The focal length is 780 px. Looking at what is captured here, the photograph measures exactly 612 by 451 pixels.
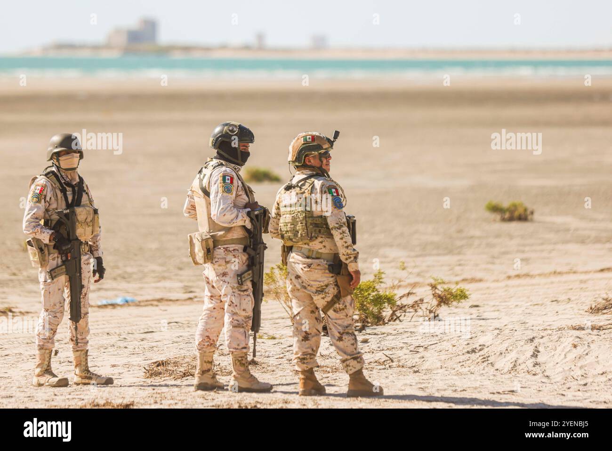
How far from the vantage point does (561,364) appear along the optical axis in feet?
23.0

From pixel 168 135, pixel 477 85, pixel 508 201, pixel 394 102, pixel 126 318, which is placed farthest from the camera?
pixel 477 85

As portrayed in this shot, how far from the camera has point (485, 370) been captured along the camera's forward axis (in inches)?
277

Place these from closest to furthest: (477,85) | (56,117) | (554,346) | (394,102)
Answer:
(554,346) < (56,117) < (394,102) < (477,85)

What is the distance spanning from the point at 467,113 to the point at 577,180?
56.1 feet

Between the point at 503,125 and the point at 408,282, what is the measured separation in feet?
74.8

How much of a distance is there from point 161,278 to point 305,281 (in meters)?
5.64

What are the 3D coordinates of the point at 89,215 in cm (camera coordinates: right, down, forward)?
(-187, -9, 678)

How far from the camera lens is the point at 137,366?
7.45 metres

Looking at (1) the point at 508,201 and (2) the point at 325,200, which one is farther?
(1) the point at 508,201

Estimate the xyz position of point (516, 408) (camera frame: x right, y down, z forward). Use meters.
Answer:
(1.60, 1.39, 5.98)

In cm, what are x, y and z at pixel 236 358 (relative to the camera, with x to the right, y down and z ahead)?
(-58, 110, 651)

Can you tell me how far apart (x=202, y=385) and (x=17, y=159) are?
19491 millimetres

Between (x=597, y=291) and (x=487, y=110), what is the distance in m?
29.7

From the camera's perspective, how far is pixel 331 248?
630 cm

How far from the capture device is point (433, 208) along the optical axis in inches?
669

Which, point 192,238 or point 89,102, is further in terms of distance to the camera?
point 89,102

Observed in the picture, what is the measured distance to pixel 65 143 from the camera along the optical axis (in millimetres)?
6773

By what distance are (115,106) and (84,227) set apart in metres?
34.8

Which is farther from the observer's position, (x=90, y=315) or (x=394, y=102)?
(x=394, y=102)

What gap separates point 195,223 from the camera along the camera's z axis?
608 inches

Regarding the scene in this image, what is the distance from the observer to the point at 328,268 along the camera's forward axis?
6234mm

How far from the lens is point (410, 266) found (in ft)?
40.3
